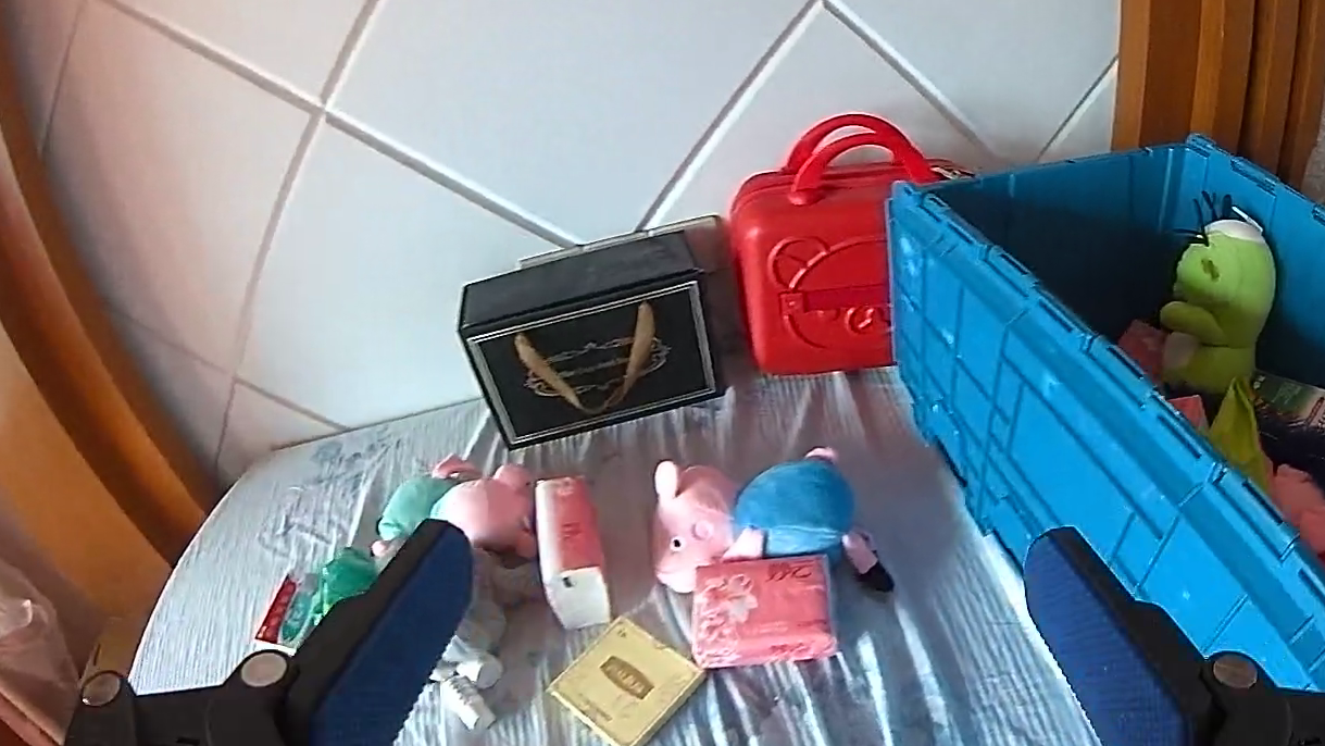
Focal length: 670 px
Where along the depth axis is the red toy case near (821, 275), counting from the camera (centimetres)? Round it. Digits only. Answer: 73
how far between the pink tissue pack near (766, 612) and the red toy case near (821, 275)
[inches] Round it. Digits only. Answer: 15
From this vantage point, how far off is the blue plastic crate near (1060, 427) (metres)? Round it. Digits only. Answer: 0.37
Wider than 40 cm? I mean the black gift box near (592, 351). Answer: Nope
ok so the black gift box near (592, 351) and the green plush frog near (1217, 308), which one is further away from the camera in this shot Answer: black gift box
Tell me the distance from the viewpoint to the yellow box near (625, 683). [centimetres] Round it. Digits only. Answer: 51
